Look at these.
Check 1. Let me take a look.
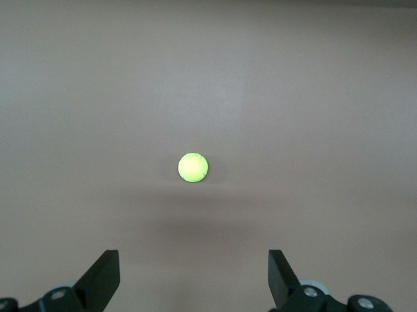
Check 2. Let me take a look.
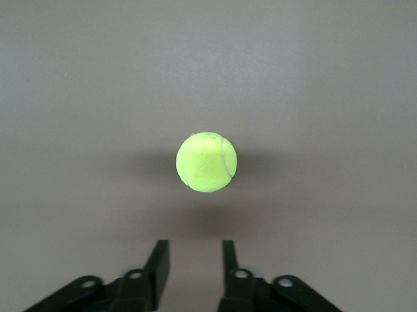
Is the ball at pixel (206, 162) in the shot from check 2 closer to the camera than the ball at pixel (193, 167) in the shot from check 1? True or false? true
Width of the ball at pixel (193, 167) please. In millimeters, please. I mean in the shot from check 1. 66
